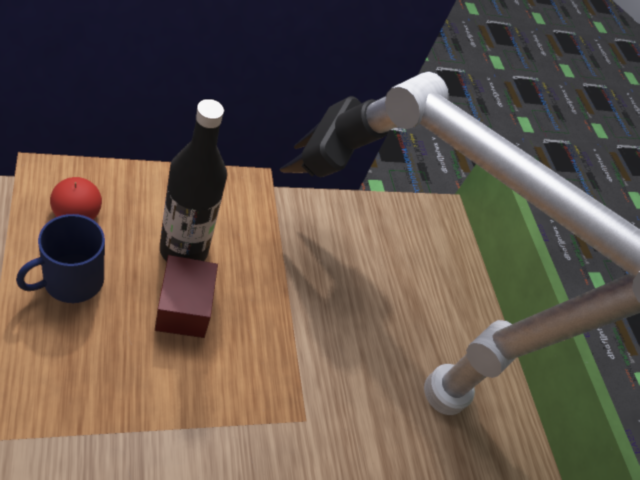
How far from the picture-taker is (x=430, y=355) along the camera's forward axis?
100.8cm

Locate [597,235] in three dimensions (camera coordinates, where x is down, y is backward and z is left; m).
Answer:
(-0.005, -0.647, -0.280)

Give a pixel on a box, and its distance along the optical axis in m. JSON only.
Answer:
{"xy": [186, 297], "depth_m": 0.875}

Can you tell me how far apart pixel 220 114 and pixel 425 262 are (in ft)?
1.647

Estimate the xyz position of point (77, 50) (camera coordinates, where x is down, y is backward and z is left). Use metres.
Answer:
(-0.368, -1.241, 0.470)

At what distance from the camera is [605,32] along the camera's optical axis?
9.968ft

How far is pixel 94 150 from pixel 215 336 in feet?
2.452

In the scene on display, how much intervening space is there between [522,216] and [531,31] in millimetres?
2111

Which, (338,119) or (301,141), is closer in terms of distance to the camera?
(338,119)

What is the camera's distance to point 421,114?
0.756 m

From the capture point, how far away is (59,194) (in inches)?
36.17

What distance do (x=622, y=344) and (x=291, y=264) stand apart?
137.1 cm

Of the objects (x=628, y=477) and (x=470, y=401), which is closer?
(x=628, y=477)

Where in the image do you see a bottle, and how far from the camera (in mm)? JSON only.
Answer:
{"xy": [194, 189], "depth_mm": 825}

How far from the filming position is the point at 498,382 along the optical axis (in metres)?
1.015

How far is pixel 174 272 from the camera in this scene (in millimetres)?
892

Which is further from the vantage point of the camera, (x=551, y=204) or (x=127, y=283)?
(x=127, y=283)

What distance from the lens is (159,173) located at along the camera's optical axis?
106.5 centimetres

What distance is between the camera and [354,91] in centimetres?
145.9
